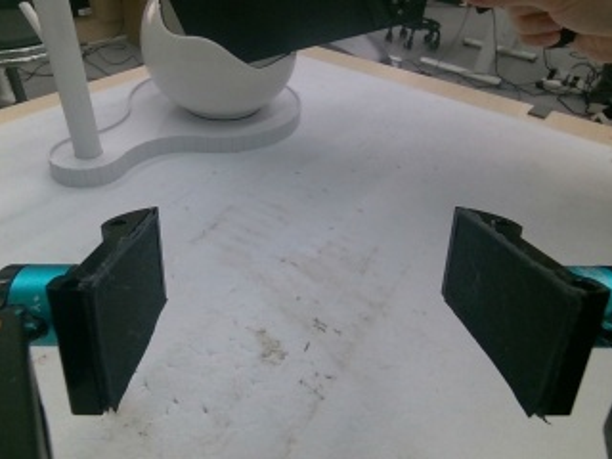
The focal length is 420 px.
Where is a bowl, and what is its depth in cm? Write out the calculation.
Location: (217, 81)
Opposite edges: (143, 44), (276, 96)
Size in the image = sqrt((276 - 143)^2 + (96 - 44)^2) = 143 px
Actual size: about 11.8 cm
Distance = focal length * actual size / size in the image = 420 * 11.8 / 143 = 34.7 cm
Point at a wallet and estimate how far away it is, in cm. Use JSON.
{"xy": [284, 23], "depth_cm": 31.3}
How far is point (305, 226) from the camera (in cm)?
28.7
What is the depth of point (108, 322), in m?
0.077
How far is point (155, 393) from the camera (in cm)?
18.8
